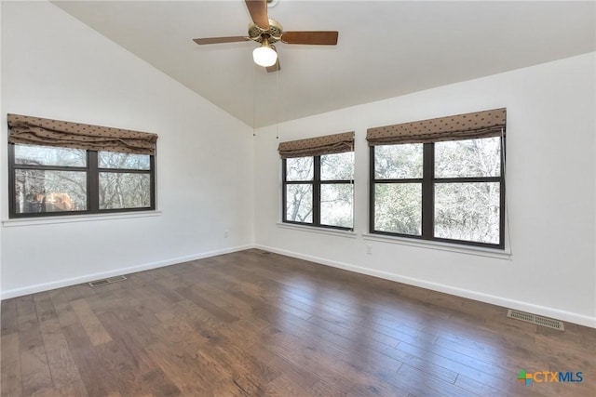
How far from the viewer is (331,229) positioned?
4.37 m

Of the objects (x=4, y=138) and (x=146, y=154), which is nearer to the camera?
(x=4, y=138)

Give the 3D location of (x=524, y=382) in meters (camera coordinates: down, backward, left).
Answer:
(1.21, -1.74, -1.49)

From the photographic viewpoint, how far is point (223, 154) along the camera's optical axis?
16.6ft

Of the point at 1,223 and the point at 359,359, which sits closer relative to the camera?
the point at 359,359

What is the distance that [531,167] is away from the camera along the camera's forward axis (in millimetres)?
2701

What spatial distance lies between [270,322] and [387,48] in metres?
3.10

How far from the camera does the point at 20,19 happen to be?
120 inches

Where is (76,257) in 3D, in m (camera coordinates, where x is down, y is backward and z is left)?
(0.78, -3.52, 2.93)

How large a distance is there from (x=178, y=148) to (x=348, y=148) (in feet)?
9.22

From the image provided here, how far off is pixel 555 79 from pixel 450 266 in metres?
2.17

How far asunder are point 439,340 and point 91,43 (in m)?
5.29

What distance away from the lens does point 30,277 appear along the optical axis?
3.19 meters

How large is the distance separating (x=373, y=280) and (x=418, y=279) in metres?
0.57

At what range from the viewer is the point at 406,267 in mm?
3543

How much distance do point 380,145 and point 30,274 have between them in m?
4.73

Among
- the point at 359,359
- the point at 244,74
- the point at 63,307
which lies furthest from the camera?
the point at 244,74

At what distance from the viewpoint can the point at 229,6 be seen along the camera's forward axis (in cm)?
276

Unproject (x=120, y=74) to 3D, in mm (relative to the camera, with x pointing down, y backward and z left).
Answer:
(-1777, -3805, 2545)

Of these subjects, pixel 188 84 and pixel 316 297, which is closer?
pixel 316 297

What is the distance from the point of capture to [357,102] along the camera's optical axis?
3924 millimetres

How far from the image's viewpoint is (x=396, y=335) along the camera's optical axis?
2.31 metres

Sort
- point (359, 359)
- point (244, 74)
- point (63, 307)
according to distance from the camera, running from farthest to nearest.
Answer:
point (244, 74) > point (63, 307) > point (359, 359)
